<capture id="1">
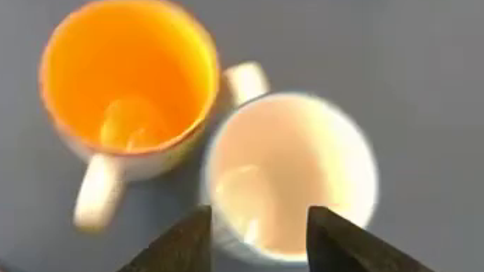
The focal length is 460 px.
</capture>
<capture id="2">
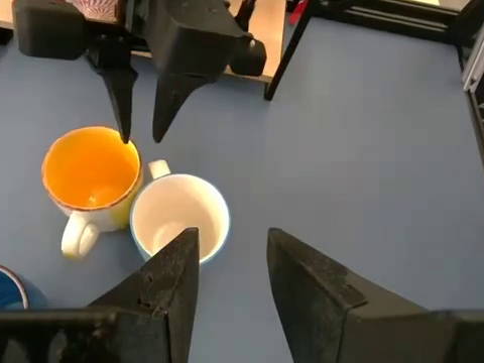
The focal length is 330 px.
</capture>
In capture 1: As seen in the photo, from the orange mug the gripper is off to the right.
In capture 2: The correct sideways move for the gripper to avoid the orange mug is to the right.
